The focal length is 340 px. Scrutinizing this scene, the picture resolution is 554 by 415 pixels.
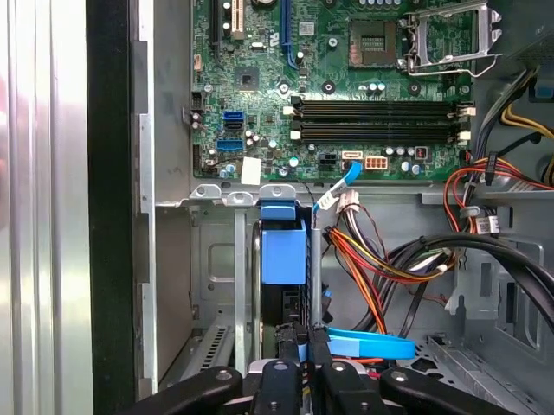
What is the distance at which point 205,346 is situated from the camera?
26.8cm

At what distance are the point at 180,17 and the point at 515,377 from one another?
14.74 inches

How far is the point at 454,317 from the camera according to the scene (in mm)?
317

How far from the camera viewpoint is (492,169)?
0.847 feet

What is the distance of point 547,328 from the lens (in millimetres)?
212

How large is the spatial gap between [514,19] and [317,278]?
251mm

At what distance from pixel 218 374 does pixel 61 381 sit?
0.316 m

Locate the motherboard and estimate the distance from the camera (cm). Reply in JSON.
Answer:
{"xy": [346, 86], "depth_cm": 29.9}

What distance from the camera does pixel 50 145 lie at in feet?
1.059

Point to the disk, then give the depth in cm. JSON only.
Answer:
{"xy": [285, 260], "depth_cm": 16.5}

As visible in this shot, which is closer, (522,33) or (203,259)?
(522,33)

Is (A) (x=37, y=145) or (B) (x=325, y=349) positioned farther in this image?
(A) (x=37, y=145)

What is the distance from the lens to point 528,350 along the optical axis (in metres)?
0.229

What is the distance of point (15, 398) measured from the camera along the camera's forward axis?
1.085ft

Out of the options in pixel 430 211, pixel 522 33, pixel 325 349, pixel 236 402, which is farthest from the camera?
pixel 430 211

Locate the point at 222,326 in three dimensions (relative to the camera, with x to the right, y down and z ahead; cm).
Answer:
(-5.0, 10.5, 31.3)

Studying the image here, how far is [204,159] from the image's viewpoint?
0.301m

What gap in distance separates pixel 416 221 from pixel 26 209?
369mm

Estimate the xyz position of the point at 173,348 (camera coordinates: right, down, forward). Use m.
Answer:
(-0.074, 0.098, 0.244)
